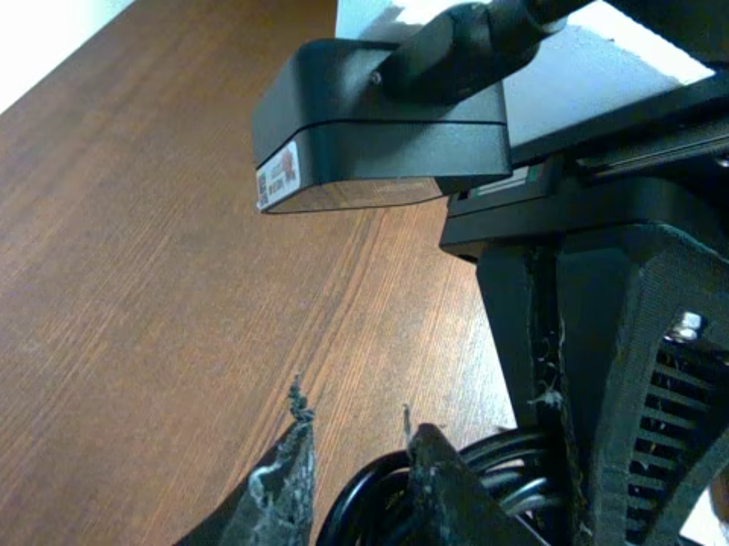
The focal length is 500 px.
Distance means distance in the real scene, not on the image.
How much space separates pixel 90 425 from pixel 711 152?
15.39 inches

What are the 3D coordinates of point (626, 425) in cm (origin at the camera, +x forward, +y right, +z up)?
(9.8, 5.3, -3.1)

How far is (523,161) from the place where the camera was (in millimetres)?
125

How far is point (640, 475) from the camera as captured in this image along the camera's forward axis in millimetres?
108

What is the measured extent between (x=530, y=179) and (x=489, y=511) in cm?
8.3

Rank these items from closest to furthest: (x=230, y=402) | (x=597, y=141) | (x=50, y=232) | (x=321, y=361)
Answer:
1. (x=597, y=141)
2. (x=230, y=402)
3. (x=321, y=361)
4. (x=50, y=232)

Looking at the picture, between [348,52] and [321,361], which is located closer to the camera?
[348,52]

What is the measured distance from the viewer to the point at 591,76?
0.102 metres

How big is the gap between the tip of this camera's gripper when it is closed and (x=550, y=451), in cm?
4.2

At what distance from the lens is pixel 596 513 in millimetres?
100

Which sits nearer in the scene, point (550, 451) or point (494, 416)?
point (550, 451)

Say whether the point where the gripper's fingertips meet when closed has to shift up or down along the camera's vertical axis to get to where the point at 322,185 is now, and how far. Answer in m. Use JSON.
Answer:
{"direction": "up", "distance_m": 0.048}

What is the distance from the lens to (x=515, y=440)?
10.8cm

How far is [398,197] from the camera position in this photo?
3.94 inches

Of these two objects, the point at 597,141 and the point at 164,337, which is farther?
the point at 164,337

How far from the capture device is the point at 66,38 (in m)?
0.575

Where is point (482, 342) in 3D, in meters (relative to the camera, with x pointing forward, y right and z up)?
(0.413, 0.099, -0.058)

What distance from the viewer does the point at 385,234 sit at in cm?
46.9

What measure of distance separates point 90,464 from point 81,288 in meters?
0.148

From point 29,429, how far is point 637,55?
412 mm

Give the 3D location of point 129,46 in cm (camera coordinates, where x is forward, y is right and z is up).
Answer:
(60.5, -28.7, 27.8)

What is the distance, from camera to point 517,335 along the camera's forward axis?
0.382 ft

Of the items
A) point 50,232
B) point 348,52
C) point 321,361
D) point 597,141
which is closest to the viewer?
point 348,52

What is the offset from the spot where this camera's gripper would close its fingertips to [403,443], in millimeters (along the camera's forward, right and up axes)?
(266, 28, -92)

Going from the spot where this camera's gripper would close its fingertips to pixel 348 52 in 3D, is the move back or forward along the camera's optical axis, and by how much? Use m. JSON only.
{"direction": "back", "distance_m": 0.018}

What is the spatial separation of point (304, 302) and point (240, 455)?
0.132 m
